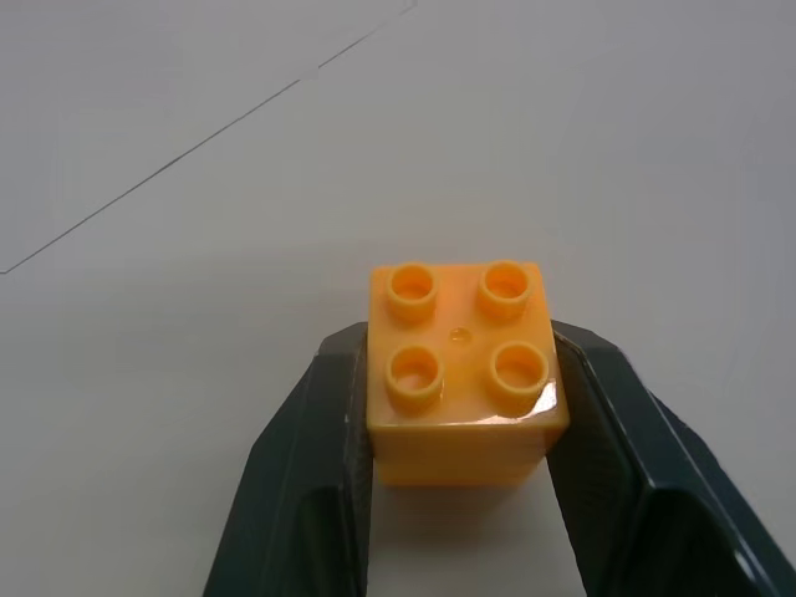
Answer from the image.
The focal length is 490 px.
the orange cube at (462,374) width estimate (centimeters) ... 3.0
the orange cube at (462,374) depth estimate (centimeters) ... 7.8
